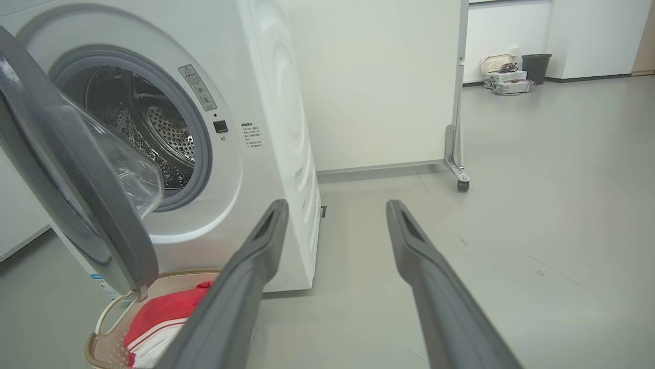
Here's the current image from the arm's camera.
**Question:** Camera-to-point at column 530, row 336 range, in millimeters?
**Answer:** 498

**Question:** am i right that the point at column 412, row 119 is further from camera than the point at column 511, row 81
(yes/no)
**Answer:** no

**Question:** which one is more distant the point at column 223, row 35 or the point at column 339, row 129
**Answer:** point at column 339, row 129

**Question:** Guess how far the point at column 593, row 67 is from the lens. Use millimeters.
**Answer:** 2075

**Question:** camera to the point at column 82, row 346 distance pls
Use millimeters.
**Answer:** 631

